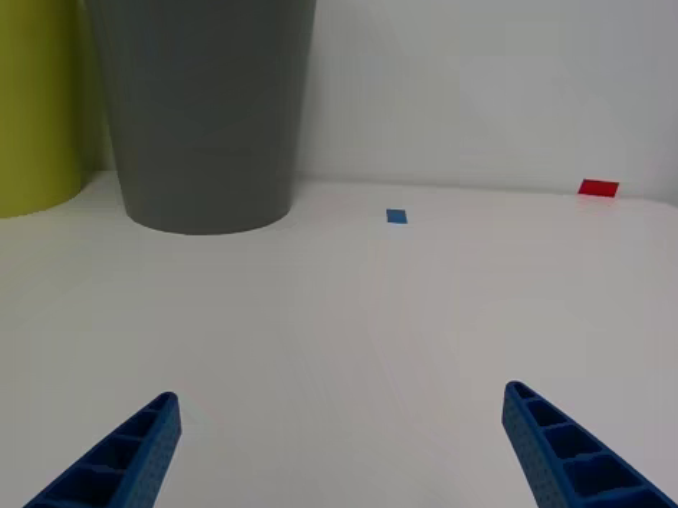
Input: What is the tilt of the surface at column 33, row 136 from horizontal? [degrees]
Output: 84
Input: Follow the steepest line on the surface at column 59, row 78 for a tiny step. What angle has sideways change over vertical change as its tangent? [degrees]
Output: 7
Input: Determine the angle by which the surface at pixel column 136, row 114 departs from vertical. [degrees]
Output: 6
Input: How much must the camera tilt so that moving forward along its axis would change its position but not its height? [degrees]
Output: 24
